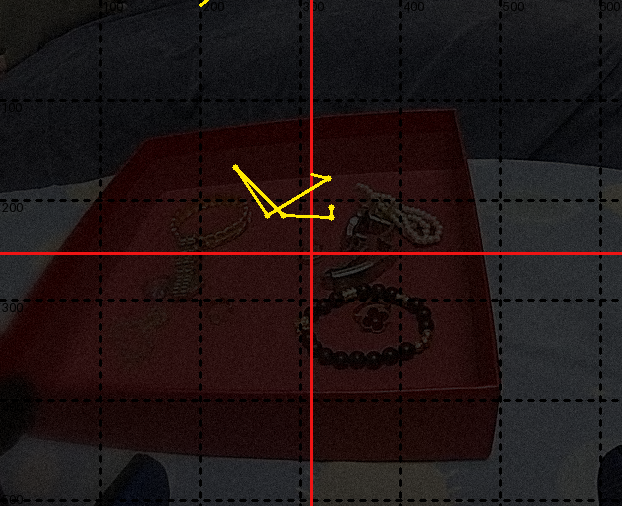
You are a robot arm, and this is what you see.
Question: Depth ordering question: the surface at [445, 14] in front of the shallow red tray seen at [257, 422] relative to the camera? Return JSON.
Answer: {"value": false}

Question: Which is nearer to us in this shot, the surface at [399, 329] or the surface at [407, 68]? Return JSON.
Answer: {"value": "surface at [399, 329]"}

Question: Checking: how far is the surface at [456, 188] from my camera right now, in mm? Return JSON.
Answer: {"value_mm": 347}

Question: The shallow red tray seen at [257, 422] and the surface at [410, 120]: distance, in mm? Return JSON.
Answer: {"value_mm": 243}

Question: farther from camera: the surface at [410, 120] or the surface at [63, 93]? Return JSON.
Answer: {"value": "surface at [63, 93]"}

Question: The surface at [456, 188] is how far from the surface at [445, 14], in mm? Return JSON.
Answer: {"value_mm": 527}

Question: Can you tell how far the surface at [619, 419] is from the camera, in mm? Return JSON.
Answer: {"value_mm": 197}

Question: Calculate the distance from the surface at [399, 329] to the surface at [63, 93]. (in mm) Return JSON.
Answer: {"value_mm": 896}

